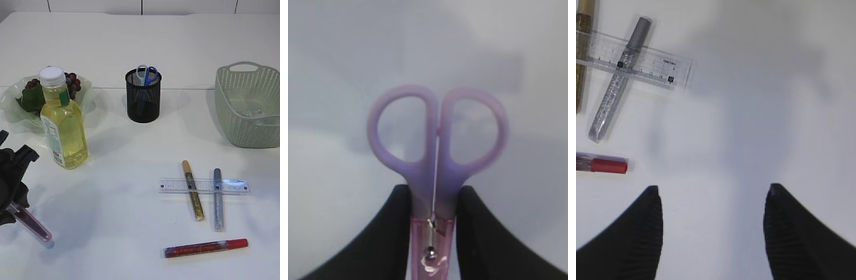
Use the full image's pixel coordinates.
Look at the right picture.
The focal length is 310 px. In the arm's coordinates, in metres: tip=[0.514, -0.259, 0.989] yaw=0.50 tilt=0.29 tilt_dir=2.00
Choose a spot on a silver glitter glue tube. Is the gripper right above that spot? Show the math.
Silver glitter glue tube: at (617, 87)
Going straight down, the gripper lands at: (705, 127)
Offset right in the picture ≈ -0.086 m
Offset up in the picture ≈ 0.041 m
Picture right, in the arm's axes = (cos(yaw), sin(yaw)) = (cos(0.50), sin(0.50)) = (0.878, 0.479)
Picture up, in the arm's axes = (-sin(yaw), cos(yaw)) = (-0.479, 0.878)
Move = offset right × picture right + offset up × picture up = -0.086 × (0.878, 0.479) + 0.041 × (-0.479, 0.878) = (-0.095, -0.005) m
Target = tip + move = (0.514, -0.259) + (-0.095, -0.005) = (0.419, -0.264) m
Length of the move = √((-0.095)² + (-0.005)²) = 0.095 m
Lined up (within 0.02 m)? 0.095 ≥ 0.02, so no
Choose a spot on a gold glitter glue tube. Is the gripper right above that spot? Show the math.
Gold glitter glue tube: at (579, 60)
Going straight down, the gripper lands at: (705, 127)
Offset right in the picture ≈ -0.120 m
Offset up in the picture ≈ 0.068 m
Picture right, in the arm's axes = (cos(yaw), sin(yaw)) = (cos(0.50), sin(0.50)) = (0.878, 0.479)
Picture up, in the arm's axes = (-sin(yaw), cos(yaw)) = (-0.479, 0.878)
Move = offset right × picture right + offset up × picture up = -0.120 × (0.878, 0.479) + 0.068 × (-0.479, 0.878) = (-0.138, 0.002) m
Target = tip + move = (0.514, -0.259) + (-0.138, 0.002) = (0.376, -0.257) m
Length of the move = √((-0.138)² + 0.002²) = 0.138 m
Lined up (within 0.02 m)? 0.138 ≥ 0.02, so no
